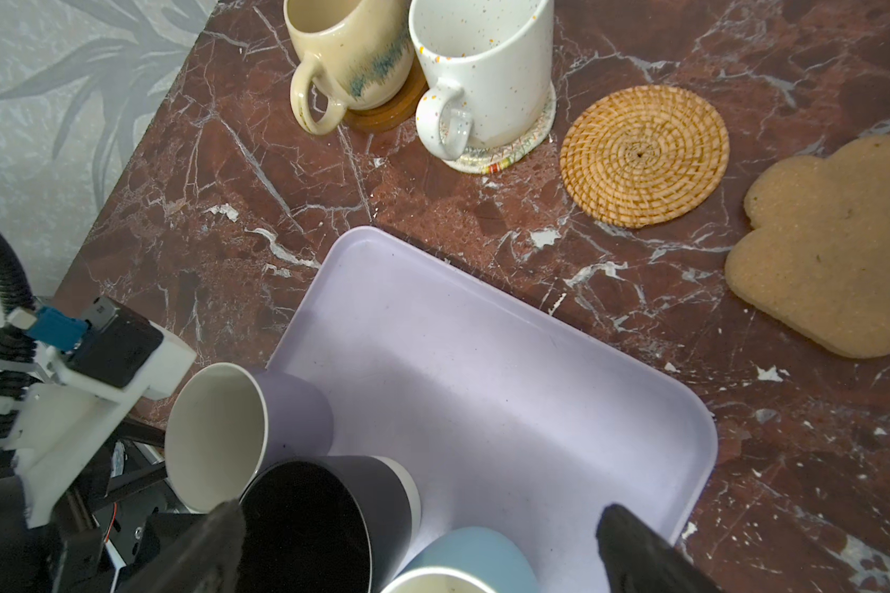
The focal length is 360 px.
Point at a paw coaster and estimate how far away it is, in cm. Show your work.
Pixel: (834, 248)
Edge pixels: (830, 156), (830, 351)
Size in the image = 351 − 156 = 195 px
True size ≈ 11.4 cm
Distance from the camera = focal length × true size / size in the image = 360 × 11.4 / 195 = 21.0 cm
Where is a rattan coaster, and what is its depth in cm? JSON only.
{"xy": [646, 155], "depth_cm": 26.1}
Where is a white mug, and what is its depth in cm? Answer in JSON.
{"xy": [487, 66], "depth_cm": 21.7}
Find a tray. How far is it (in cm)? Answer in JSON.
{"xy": [498, 390], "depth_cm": 26.4}
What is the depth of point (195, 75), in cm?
48.2
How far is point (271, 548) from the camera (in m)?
0.22
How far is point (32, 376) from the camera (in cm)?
16.8
